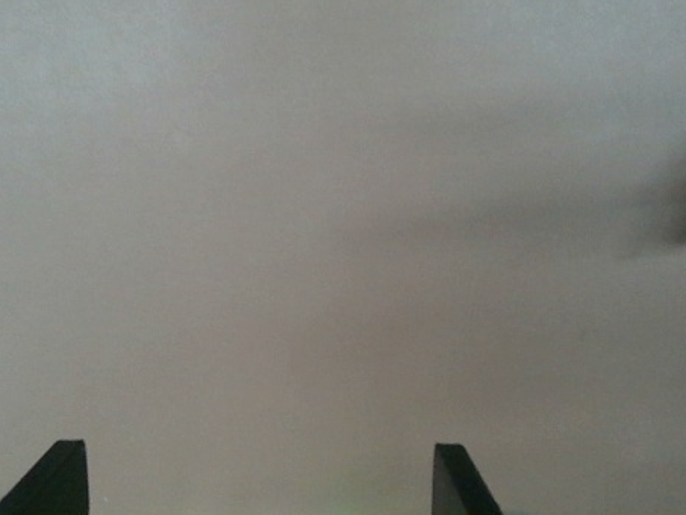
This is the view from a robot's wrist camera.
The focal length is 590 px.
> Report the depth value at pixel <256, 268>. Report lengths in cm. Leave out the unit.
61.8
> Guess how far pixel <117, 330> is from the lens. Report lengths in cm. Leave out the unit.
62.4
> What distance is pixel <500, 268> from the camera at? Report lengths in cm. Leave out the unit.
64.2
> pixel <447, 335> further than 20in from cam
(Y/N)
Y.
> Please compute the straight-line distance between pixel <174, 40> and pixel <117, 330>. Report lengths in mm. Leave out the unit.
310
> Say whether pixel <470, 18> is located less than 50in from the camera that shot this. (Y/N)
Y.
